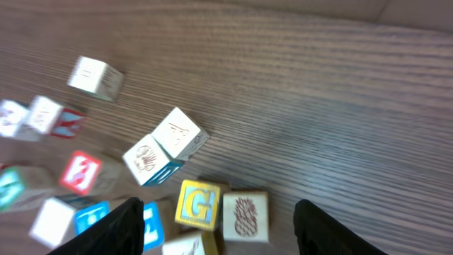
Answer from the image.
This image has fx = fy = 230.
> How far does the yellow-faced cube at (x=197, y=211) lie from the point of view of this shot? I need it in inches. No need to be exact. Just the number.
6
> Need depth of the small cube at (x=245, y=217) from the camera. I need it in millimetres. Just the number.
155
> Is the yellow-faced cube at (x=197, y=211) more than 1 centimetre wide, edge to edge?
yes
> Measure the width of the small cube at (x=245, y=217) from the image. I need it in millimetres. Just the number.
30
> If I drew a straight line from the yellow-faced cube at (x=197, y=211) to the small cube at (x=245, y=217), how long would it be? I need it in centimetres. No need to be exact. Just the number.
3
